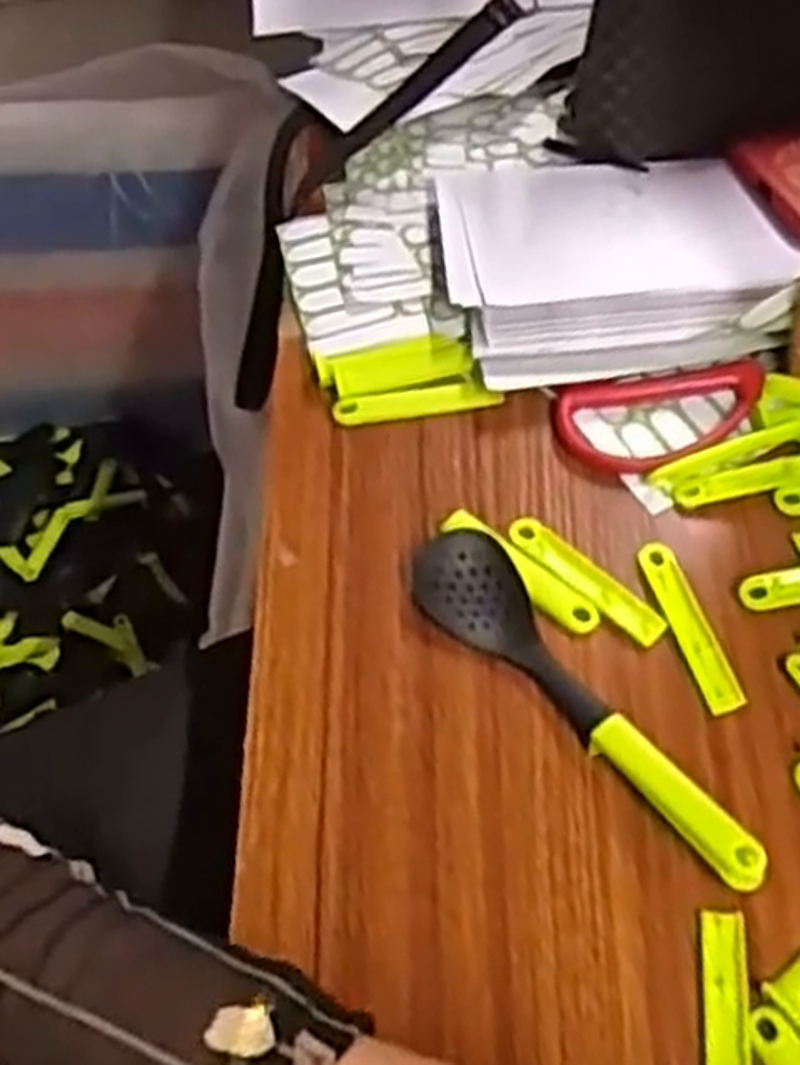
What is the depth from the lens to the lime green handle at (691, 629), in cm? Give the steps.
Edges: (648, 544), (733, 714)
Actual size parallel to the image plane ≈ 7.7 cm
Size in the image = √((733 − 648)² + (714 − 544)²) = 190 px
Focal length ≈ 1280 px
Depth = focal length × actual size ÷ size in the image = 1280 × 7.7 ÷ 190 = 51.9 cm
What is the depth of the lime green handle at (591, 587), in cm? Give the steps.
Edges: (501, 533), (652, 647)
Actual size parallel to the image plane ≈ 7.8 cm
Size in the image = √((652 − 501)² + (647 − 533)²) = 189 px
Depth = focal length × actual size ÷ size in the image = 1280 × 7.8 ÷ 189 = 52.8 cm
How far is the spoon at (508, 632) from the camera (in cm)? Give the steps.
Edges: (424, 542), (764, 881)
Actual size parallel to the image plane ≈ 18.0 cm
Size in the image = √((764 − 424)² + (881 − 542)²) = 480 px
Depth = focal length × actual size ÷ size in the image = 1280 × 18.0 ÷ 480 = 48.0 cm
